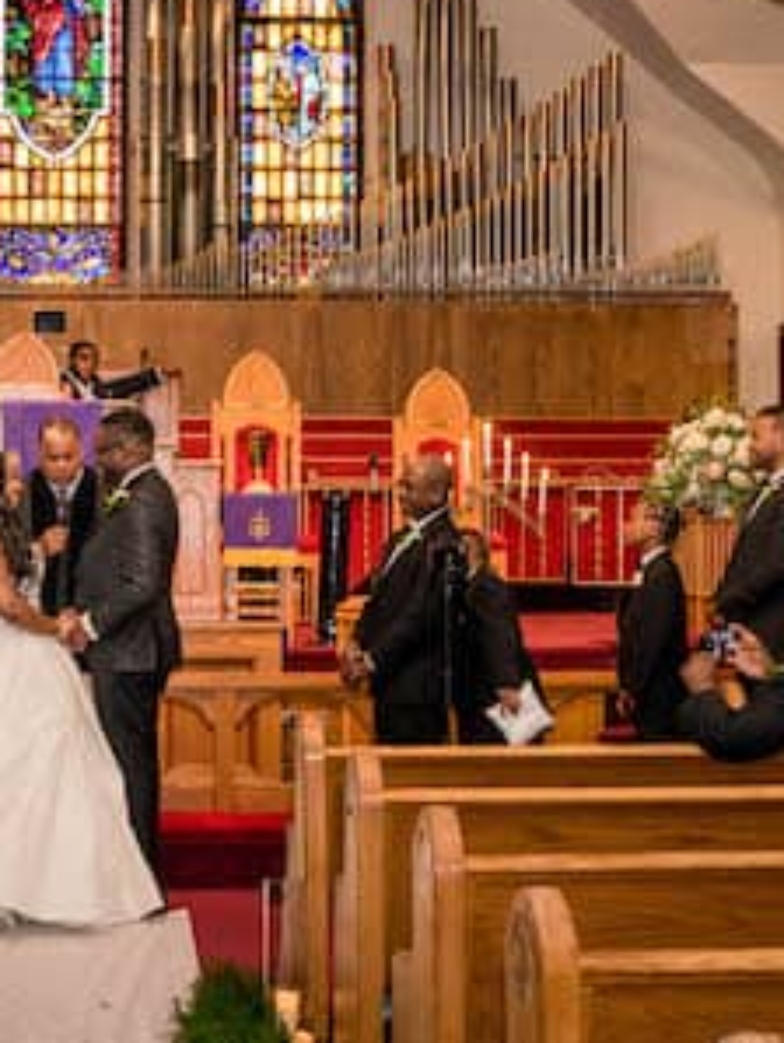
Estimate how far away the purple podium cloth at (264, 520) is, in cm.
1060.2
